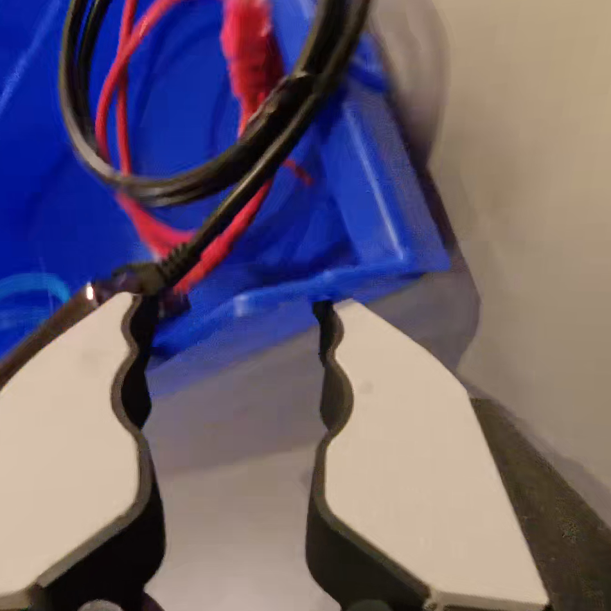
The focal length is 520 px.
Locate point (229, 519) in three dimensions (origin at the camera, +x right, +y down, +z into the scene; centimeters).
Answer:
(-4.0, 10.8, 24.9)

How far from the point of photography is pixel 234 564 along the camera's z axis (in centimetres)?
24.7

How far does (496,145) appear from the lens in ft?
0.589

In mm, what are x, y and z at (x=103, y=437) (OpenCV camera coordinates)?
(-33, 21, 78)

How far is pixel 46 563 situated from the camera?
0.059 metres

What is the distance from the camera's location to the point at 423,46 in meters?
0.194

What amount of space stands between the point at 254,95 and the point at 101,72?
159mm

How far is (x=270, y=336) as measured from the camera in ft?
0.572

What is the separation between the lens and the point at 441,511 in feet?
0.241

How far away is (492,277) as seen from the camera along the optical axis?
17.9 cm

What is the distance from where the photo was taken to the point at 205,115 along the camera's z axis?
25.2cm

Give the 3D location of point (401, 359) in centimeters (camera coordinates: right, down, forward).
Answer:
(1.8, 1.1, 10.5)

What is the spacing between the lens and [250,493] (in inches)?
9.50

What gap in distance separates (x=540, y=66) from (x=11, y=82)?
25.7 centimetres
